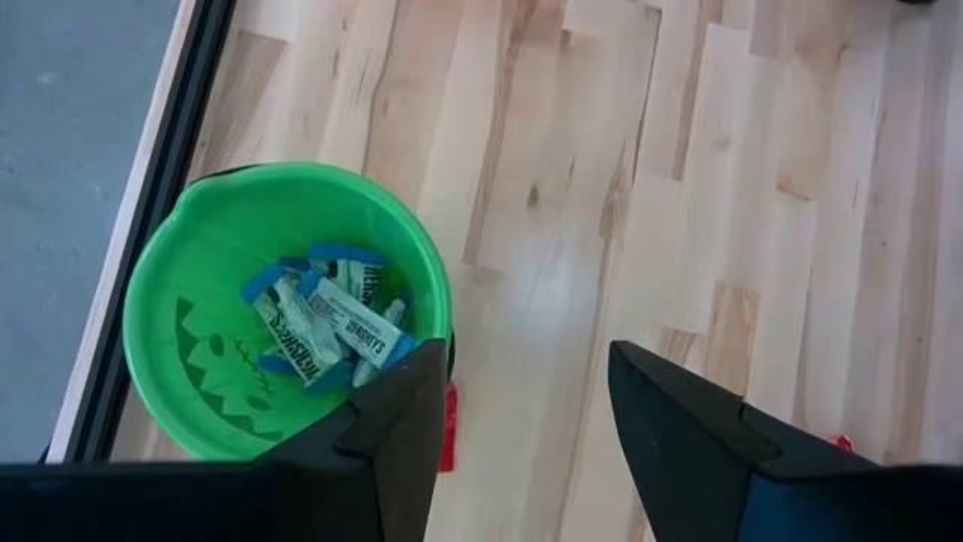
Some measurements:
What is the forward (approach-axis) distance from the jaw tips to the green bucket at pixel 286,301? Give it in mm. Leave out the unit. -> 199
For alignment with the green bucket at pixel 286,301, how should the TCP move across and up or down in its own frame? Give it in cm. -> left by 14.2, then down by 7.1
